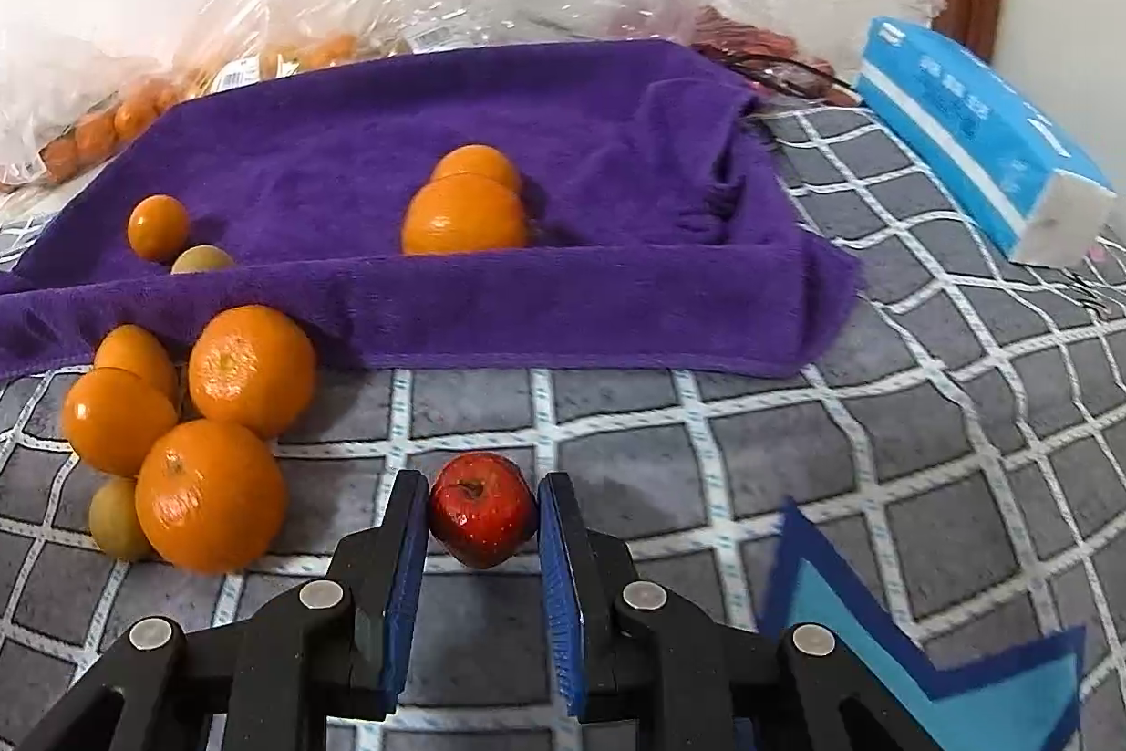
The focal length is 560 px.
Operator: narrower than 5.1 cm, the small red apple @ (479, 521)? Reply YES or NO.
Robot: YES
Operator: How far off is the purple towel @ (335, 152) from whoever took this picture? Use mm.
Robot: It's roughly 288 mm from the lens.
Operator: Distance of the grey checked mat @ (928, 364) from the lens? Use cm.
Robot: Around 13.8 cm.
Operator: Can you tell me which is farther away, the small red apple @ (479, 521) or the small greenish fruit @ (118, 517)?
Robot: It would be the small greenish fruit.
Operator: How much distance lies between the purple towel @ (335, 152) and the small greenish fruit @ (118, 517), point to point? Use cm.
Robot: That's roughly 22.4 cm.
